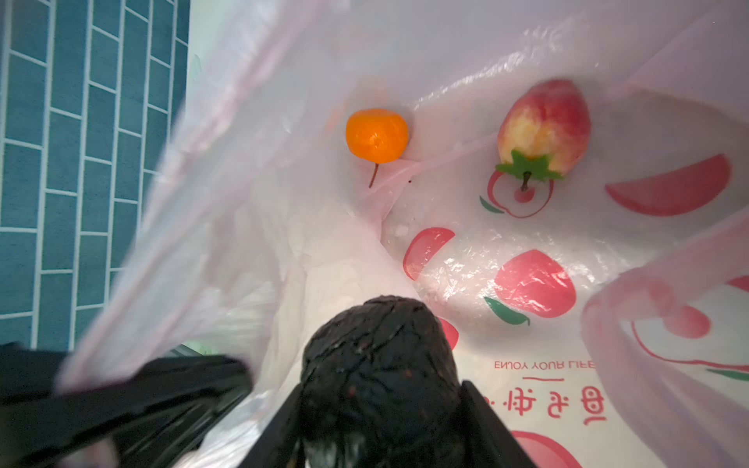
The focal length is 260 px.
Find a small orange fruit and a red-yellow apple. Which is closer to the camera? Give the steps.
Small orange fruit: pixel (377, 136), depth ≈ 24.3 cm
Red-yellow apple: pixel (543, 126), depth ≈ 17.7 cm
Comparison: 17.7 < 24.3
Closer: red-yellow apple
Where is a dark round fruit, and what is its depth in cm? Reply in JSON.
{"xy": [380, 356], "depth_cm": 7.7}
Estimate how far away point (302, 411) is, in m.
0.081
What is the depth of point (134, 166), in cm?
52.1
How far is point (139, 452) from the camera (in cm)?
8.3
